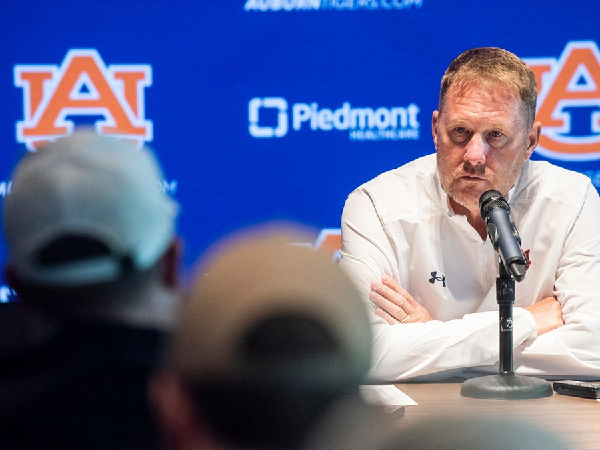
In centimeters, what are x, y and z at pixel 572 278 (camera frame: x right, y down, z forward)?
(88, 17, 537)

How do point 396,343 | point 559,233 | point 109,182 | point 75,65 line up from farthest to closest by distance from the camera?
point 75,65 → point 559,233 → point 396,343 → point 109,182

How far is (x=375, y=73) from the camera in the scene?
7.93 meters

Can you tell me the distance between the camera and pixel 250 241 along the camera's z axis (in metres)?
0.72

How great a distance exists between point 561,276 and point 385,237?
693mm

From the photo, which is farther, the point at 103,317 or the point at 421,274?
the point at 421,274

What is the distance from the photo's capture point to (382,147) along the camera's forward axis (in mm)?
7905

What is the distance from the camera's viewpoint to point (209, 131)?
26.0ft

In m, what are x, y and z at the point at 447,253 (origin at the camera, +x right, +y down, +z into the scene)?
(0.52, 0.10, 5.94)

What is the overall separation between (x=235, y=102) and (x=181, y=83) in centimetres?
27

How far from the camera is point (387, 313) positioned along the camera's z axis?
17.2 ft

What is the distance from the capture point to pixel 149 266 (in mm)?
915

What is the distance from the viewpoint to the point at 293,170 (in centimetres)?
798

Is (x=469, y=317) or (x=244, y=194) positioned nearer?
(x=469, y=317)

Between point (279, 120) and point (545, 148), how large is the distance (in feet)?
4.20

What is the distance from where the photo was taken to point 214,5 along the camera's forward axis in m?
7.85

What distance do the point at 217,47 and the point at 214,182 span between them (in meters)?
0.64

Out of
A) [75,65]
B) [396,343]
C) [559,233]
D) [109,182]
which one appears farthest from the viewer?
[75,65]

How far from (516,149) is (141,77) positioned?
2728 mm

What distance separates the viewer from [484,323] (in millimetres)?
4802

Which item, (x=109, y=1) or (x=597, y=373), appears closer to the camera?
(x=597, y=373)

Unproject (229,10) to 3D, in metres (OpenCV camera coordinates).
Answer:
(-0.33, -1.01, 7.84)

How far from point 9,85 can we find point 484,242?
287 centimetres
